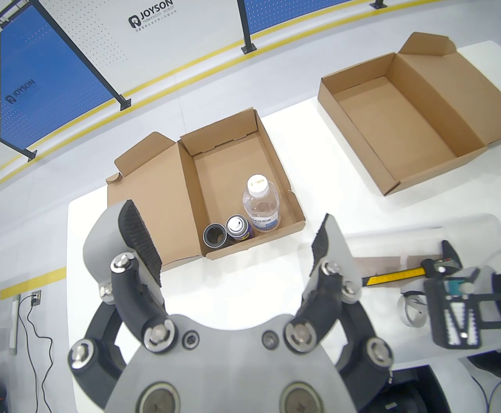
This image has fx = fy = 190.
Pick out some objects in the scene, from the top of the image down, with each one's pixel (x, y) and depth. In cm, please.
open cardboard box: [197, 180]; 50.8 cm
clear plastic bottle: [260, 200]; 29.1 cm
spray can: [237, 227]; 34.0 cm
spray can: [215, 236]; 38.8 cm

